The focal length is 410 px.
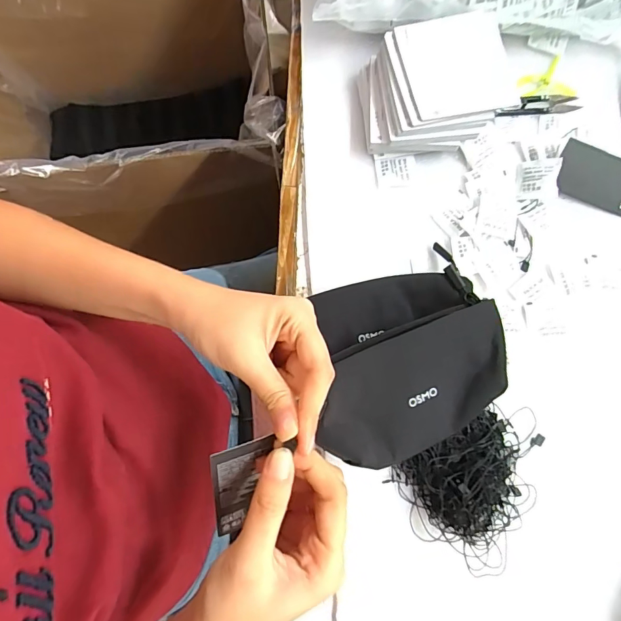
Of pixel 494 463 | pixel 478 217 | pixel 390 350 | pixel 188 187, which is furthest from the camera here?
pixel 188 187

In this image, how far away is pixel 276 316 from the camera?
0.804ft

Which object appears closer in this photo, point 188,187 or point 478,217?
point 478,217

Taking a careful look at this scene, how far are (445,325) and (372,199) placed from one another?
16.9cm

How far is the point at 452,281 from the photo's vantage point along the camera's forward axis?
1.216 feet

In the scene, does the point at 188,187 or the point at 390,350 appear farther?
the point at 188,187

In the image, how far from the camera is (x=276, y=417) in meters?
0.229

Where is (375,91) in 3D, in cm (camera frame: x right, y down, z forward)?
(6.9, -23.3, 43.2)

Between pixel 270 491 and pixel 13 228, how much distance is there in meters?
0.261

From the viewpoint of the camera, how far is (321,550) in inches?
8.59

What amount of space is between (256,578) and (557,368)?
0.330 meters

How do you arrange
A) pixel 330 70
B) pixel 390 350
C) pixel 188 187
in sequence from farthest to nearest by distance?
pixel 188 187 → pixel 330 70 → pixel 390 350

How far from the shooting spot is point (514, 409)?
0.373 meters

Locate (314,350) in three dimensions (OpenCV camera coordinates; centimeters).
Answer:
(0.2, 2.3, 23.3)

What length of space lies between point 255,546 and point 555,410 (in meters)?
0.311

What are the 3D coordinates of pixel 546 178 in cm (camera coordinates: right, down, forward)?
(24.1, -13.5, 41.6)

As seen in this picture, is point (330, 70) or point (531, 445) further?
point (330, 70)

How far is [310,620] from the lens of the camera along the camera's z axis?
34.8 cm

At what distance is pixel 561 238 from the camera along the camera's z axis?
1.350 ft

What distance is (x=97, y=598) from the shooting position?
0.234m

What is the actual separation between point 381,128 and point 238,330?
286 millimetres

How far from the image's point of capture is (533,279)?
40.3 cm

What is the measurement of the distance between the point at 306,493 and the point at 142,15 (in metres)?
0.954
